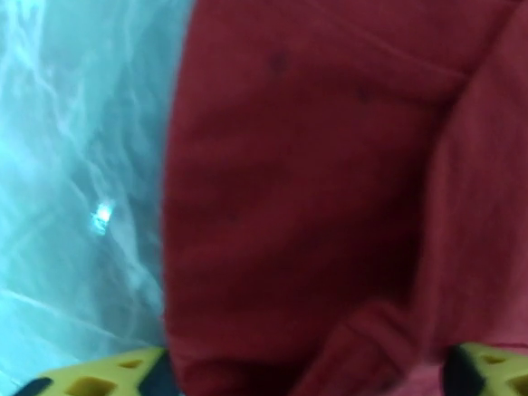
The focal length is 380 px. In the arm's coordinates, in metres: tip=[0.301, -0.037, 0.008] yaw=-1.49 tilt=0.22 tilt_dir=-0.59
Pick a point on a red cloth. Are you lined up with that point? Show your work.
Red cloth: pixel (427, 137)
Where the gripper would land: (321, 365)
Gap right in the picture ≈ 0.020 m
Gap up in the picture ≈ 0.059 m
Picture right, in the arm's axes = (cos(yaw), sin(yaw)) = (cos(-1.49), sin(-1.49)) = (0.081, -0.997)
Picture up, in the arm's axes = (-sin(yaw), cos(yaw)) = (0.997, 0.081)
Move = gap right × picture right + gap up × picture up = 0.020 × (0.081, -0.997) + 0.059 × (0.997, 0.081) = (0.060, -0.015) m
Target = tip + move = (0.301, -0.037) + (0.060, -0.015) = (0.361, -0.052) m
Distance to move = √(0.060² + (-0.015)²) = 0.062 m
Lined up (within 0.02 m)? 0.062 ≥ 0.02, so no
